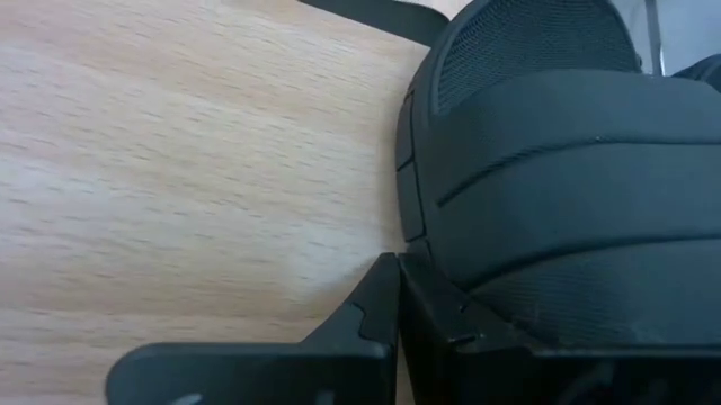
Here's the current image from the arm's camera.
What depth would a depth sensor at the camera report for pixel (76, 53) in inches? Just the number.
4.0
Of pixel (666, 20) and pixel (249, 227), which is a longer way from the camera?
pixel (666, 20)
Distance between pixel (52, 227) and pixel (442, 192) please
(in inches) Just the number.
3.9
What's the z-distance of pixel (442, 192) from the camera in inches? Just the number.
3.9
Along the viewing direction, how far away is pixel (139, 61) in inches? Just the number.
4.2
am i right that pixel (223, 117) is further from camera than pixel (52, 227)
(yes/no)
yes
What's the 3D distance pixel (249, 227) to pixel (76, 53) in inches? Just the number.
2.7
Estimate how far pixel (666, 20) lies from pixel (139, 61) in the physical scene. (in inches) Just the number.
102.0
